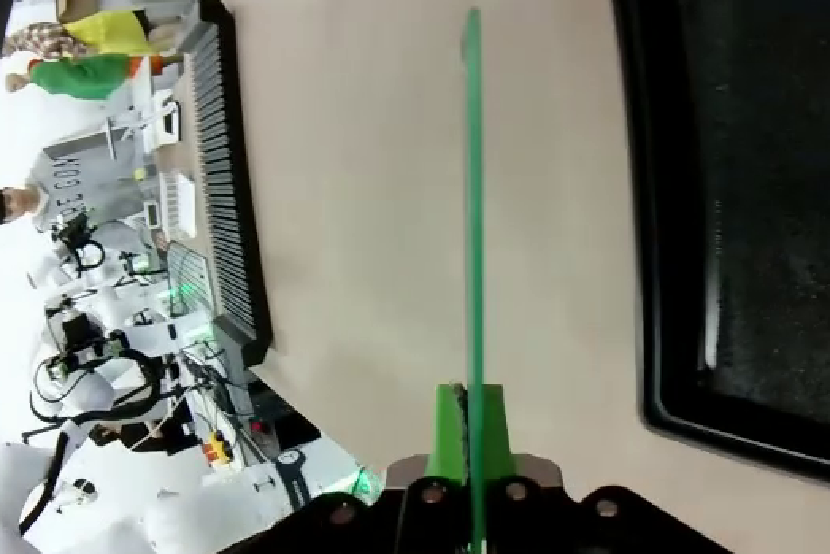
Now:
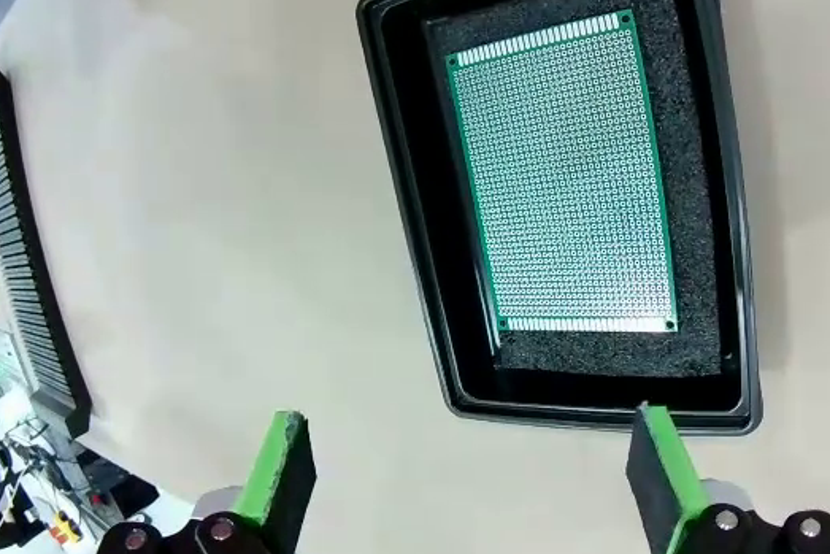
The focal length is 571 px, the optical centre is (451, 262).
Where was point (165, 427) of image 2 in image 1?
[341, 376]
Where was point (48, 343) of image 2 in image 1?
[240, 273]
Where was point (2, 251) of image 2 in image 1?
[208, 179]
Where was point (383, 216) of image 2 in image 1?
[611, 200]
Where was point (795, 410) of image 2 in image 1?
out of view
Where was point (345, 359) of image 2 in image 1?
[542, 345]
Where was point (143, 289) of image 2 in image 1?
[346, 237]
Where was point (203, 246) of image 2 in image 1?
[415, 203]
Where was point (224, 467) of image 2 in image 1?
[391, 427]
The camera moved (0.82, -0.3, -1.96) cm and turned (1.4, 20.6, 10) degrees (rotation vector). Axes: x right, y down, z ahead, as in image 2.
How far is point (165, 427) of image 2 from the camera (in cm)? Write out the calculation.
Match in image 1: (341, 376)
Lens distortion: too large to triangulate
Depth ≈ 50.0 cm
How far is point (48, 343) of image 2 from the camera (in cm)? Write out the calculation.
Match in image 1: (240, 273)
Lens distortion: too large to triangulate
Depth ≈ 58.9 cm
